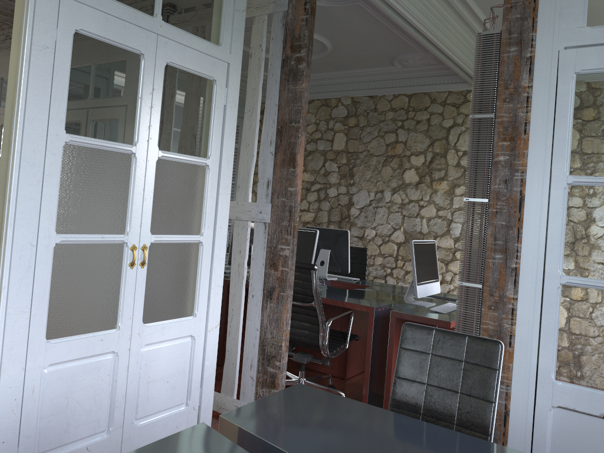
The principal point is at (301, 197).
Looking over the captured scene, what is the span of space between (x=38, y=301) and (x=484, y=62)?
224 cm

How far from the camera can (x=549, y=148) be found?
2.30 m

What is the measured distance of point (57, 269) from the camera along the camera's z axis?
223cm

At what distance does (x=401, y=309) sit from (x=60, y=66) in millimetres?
2623

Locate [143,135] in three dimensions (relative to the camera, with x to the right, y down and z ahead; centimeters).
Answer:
(-77, -30, 255)

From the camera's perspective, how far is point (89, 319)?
2377mm

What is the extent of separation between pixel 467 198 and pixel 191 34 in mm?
1655

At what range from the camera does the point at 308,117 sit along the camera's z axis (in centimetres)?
663

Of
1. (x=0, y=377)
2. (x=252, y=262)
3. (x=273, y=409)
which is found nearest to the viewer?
(x=273, y=409)

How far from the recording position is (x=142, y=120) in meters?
2.54

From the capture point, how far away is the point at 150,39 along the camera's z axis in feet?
8.37

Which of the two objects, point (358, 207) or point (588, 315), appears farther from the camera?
point (358, 207)

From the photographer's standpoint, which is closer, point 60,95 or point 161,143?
point 60,95

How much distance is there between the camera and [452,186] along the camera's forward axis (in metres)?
5.54

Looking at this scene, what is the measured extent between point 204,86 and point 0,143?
3381 millimetres

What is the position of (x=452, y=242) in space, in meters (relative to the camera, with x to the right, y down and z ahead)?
(1.58, 0.47, 5.50)

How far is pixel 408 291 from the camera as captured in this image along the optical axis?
3968 millimetres

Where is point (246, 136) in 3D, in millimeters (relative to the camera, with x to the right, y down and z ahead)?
(-360, -397, 3409)

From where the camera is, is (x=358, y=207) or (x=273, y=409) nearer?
(x=273, y=409)

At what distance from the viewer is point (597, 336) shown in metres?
2.16

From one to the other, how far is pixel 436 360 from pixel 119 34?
6.62 ft

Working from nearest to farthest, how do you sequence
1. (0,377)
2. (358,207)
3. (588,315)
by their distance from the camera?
(0,377) < (588,315) < (358,207)

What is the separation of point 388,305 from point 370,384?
22.3 inches
